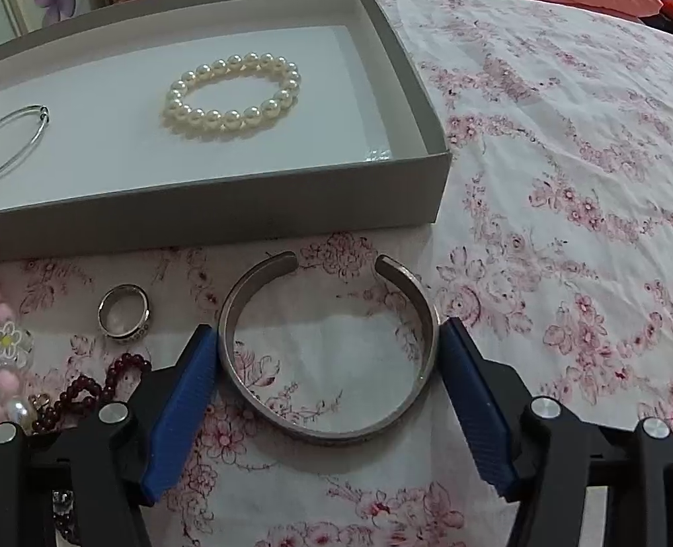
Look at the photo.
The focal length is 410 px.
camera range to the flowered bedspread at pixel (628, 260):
14.0 cm
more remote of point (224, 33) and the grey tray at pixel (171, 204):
Point (224, 33)
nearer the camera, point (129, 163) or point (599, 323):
Point (599, 323)
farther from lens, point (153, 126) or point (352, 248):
Point (153, 126)
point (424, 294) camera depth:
12.7 cm
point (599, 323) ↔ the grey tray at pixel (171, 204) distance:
15.4 cm
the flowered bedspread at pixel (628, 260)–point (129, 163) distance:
22.7 cm
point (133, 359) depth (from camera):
12.0 cm
